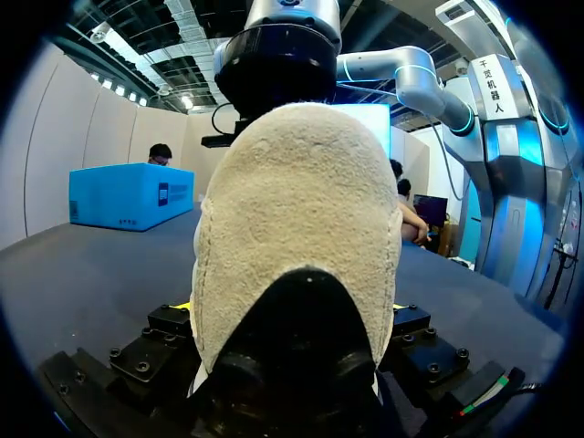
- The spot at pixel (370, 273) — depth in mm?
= 60
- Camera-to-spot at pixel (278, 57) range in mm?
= 66
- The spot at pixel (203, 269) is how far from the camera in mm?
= 63
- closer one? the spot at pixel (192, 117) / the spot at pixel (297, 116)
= spot at pixel (297, 116)
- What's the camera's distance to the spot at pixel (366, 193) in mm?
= 65
